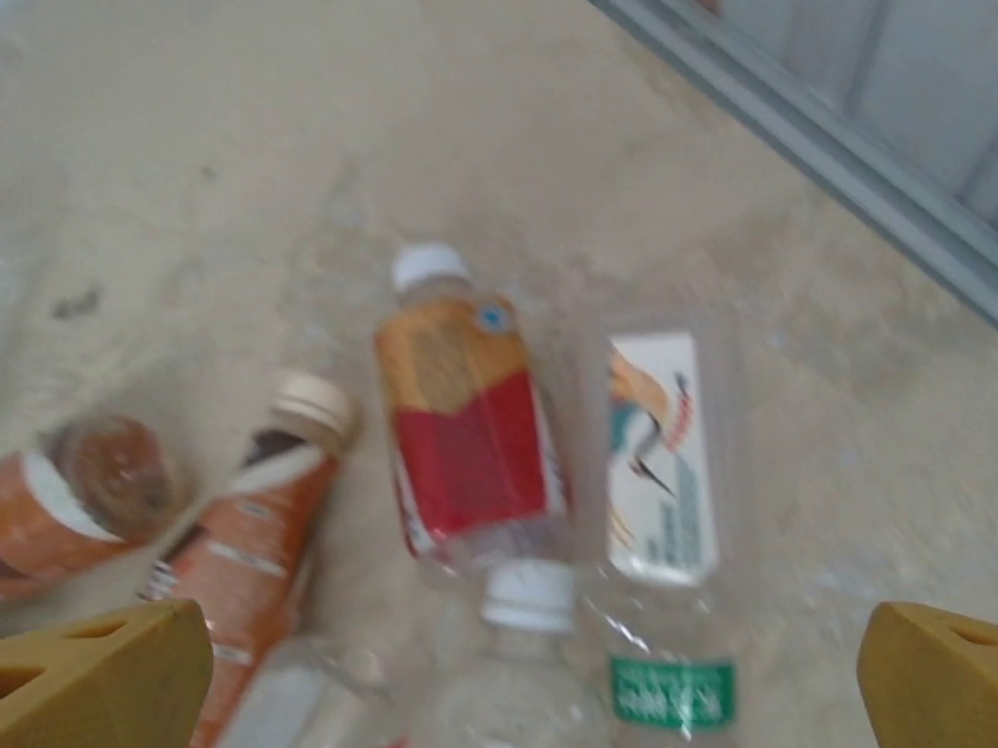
Prompt: From the wrist camera's view, if the gripper slides right, is it moving toward or away from the brown-orange bottle seen at (252, 525)?
Response: Away from

Prompt: Between the claim that the white label seen at (667, 452) is further left than the brown-orange bottle seen at (252, 525) and the claim that the brown-orange bottle seen at (252, 525) is further left than the white label seen at (667, 452), which is mistaken, the first claim or the second claim?
Response: The first claim

Prompt: To keep a tool well away from the red-labelled bottle seen at (470, 452), on which side of the white label seen at (667, 452) should it wait, left or right in the image?
Response: Right

